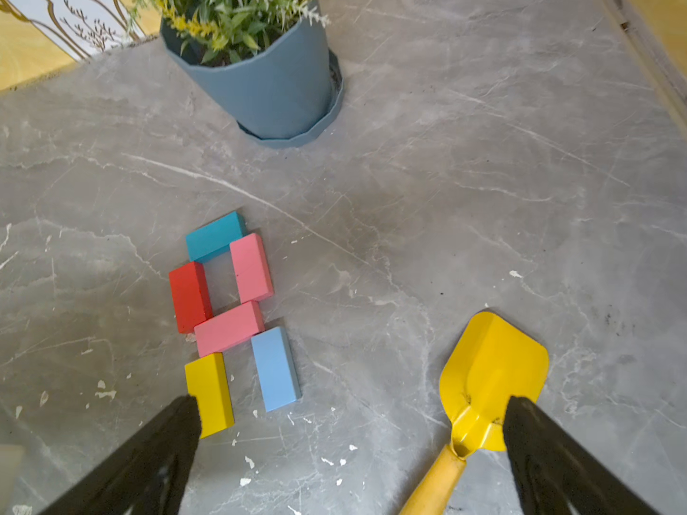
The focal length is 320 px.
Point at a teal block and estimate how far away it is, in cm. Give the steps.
Location: (215, 236)
Edges: (188, 252), (244, 224)
Size in pixels = sqrt((244 - 188)**2 + (252 - 224)**2) = 63 px
Actual size ~ 6.5 cm
Depth = focal length * actual size / size in pixels = 320 * 6.5 / 63 = 33.0 cm
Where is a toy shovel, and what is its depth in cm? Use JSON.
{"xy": [493, 370], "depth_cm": 24.7}
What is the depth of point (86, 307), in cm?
35.1
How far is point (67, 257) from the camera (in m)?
0.38
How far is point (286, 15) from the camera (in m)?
0.25
